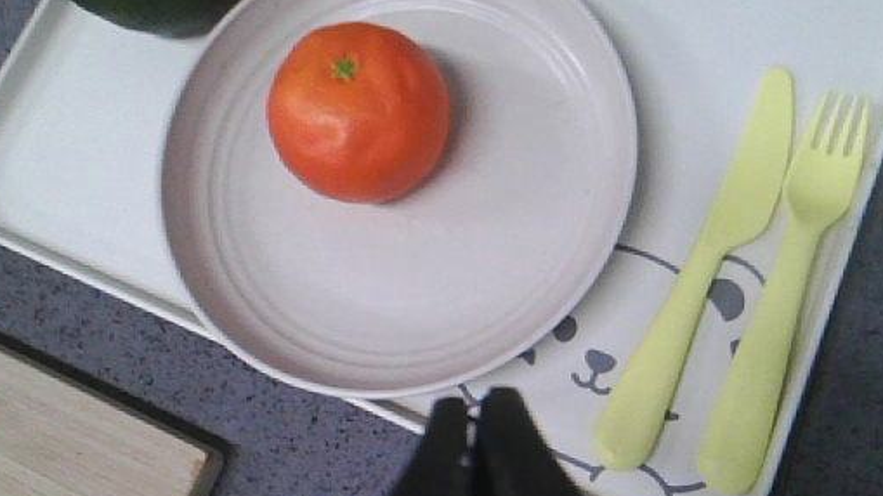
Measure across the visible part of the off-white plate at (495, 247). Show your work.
Real size ≈ 19.8 cm
Opposite edges: (161, 215), (636, 120)
Size in the image = √((636 − 161)² + (215 − 120)²) = 484 px
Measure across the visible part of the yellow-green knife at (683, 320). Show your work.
Real size ≈ 16.3 cm
Opposite edges: (613, 467), (793, 94)
Size in the image = √((793 − 613)² + (467 − 94)²) = 414 px
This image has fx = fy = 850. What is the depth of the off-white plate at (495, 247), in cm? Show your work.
Depth = focal length × real size ÷ size in the image = 850 × 19.8 ÷ 484 = 34.8 cm
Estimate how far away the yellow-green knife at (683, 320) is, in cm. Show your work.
Depth = focal length × real size ÷ size in the image = 850 × 16.3 ÷ 414 = 33.5 cm
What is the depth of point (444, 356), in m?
0.34
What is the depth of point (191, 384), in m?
0.35
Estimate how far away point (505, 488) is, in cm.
8.7
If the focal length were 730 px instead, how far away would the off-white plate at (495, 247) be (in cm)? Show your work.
Depth = focal length × real size ÷ size in the image = 730 × 19.8 ÷ 484 = 29.9 cm
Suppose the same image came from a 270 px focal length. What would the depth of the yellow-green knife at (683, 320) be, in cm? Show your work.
Depth = focal length × real size ÷ size in the image = 270 × 16.3 ÷ 414 = 10.6 cm
